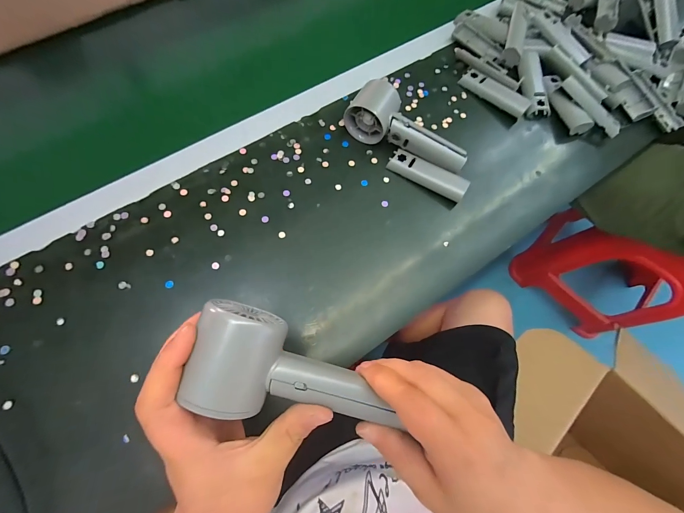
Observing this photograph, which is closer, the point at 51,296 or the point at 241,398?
the point at 241,398

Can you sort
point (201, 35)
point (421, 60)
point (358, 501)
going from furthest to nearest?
point (201, 35), point (421, 60), point (358, 501)

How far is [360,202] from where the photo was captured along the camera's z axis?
37.5 centimetres

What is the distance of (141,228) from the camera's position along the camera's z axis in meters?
0.347

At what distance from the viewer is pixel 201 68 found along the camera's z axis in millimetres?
666

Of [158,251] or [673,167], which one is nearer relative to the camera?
[158,251]

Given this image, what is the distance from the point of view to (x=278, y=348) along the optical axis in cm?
18.8

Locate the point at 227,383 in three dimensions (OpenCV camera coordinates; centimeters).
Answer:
(-6.7, 7.3, 17.0)

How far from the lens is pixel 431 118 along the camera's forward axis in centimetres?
42.2

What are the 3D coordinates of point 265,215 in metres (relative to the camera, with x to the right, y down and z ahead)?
(-0.093, -0.051, 0.359)

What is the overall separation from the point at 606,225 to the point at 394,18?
30.01 inches

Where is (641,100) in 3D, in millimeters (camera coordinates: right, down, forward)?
(453, -237, 446)

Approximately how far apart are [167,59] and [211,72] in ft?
0.321

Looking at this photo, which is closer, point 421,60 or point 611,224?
point 421,60

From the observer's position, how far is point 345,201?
0.374 m

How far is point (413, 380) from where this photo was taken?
0.194m

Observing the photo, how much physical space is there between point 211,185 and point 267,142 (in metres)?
0.094

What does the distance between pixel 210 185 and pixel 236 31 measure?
0.526 metres

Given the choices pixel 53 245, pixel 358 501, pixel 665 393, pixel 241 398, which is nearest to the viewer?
pixel 241 398

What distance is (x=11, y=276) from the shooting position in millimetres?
322

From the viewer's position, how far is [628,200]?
0.725 m

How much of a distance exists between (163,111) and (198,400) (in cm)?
72.2

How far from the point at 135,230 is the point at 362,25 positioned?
0.740m
